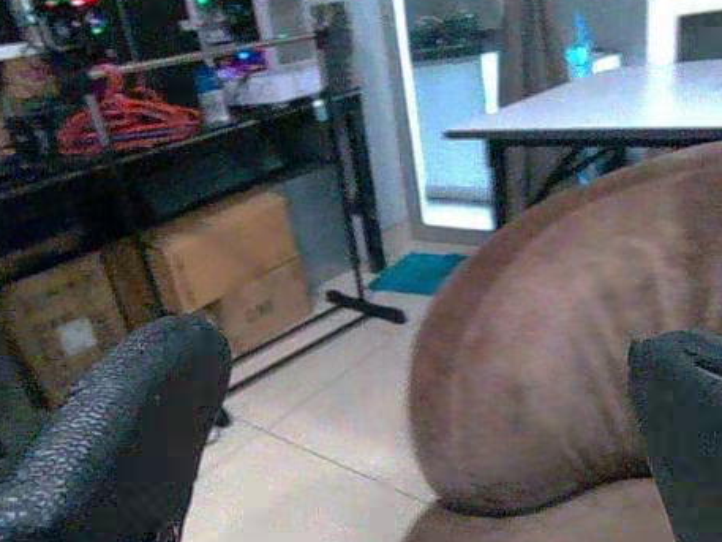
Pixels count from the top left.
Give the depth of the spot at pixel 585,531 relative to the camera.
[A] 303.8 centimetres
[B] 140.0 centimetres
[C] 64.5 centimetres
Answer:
[C] 64.5 centimetres
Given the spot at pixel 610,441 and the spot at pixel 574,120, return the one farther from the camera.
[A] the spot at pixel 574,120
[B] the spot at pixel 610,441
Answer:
[A] the spot at pixel 574,120
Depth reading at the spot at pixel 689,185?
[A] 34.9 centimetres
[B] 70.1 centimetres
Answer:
[B] 70.1 centimetres
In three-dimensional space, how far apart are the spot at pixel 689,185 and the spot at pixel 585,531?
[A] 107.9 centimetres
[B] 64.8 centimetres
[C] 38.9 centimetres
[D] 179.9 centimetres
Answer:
[C] 38.9 centimetres
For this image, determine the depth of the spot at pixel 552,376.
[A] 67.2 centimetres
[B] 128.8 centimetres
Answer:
[A] 67.2 centimetres
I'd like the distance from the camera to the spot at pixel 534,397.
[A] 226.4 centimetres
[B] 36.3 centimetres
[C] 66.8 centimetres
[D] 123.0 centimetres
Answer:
[C] 66.8 centimetres
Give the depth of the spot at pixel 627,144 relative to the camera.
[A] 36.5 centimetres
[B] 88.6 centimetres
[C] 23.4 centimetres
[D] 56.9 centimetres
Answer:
[B] 88.6 centimetres
